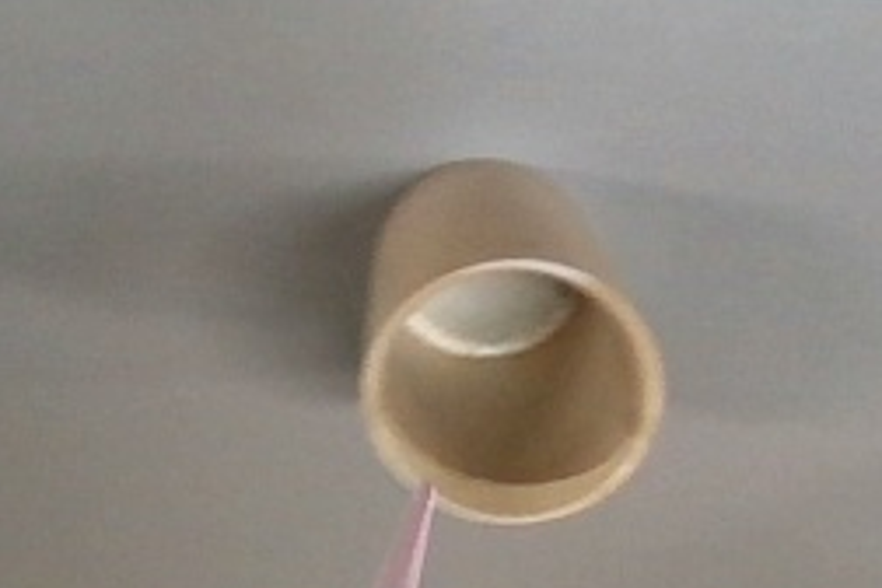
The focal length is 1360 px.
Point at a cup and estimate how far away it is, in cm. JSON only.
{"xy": [516, 386], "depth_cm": 45.8}
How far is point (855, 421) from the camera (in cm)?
51.0
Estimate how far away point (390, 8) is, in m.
0.468
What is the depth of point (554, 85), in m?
0.476
